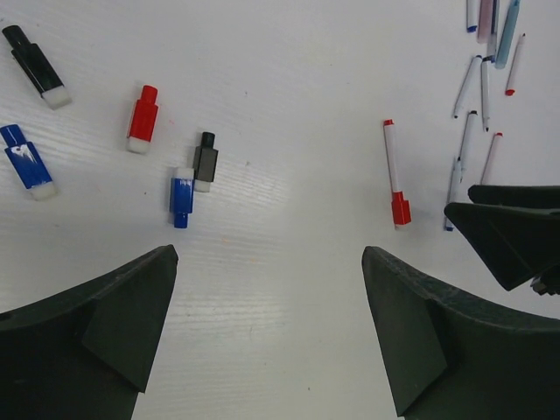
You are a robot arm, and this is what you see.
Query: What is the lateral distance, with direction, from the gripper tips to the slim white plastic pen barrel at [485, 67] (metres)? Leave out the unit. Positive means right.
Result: 0.252
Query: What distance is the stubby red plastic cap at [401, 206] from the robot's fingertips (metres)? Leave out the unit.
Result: 0.228
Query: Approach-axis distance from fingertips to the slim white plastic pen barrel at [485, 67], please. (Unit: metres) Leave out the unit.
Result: 0.313
